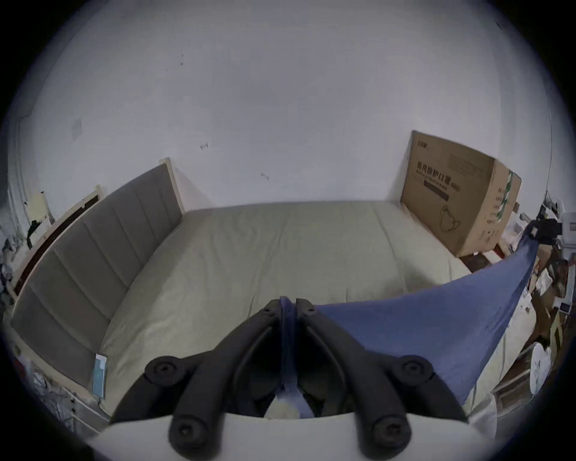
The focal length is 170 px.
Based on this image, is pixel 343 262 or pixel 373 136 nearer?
pixel 343 262

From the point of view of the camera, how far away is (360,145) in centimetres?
84.7

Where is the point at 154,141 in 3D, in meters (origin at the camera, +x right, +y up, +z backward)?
(-0.840, 0.560, -0.752)

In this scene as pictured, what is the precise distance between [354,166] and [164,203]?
1.124 meters

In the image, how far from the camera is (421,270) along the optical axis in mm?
521

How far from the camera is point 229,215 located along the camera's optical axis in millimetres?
920

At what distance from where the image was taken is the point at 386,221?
81.4 centimetres

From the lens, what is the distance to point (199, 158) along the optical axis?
856 millimetres

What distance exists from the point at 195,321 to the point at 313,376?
48.6cm

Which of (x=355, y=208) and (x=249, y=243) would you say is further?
(x=355, y=208)

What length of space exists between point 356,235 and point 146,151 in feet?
4.385

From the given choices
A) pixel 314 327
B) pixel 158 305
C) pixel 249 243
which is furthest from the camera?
pixel 249 243

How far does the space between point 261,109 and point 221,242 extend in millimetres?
694

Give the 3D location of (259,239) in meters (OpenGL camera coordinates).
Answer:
(-0.126, -0.037, -0.727)

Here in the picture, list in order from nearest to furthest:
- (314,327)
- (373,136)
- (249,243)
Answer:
1. (314,327)
2. (249,243)
3. (373,136)

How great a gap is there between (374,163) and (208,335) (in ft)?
3.766

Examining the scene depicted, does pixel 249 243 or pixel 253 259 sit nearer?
pixel 253 259

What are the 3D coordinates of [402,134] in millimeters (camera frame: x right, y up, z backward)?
(704, 595, -790)

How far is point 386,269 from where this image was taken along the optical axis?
547 millimetres

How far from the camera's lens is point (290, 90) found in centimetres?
67.6

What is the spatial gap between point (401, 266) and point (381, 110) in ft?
2.760

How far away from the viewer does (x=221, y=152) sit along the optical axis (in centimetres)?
85.3

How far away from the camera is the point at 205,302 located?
471 millimetres
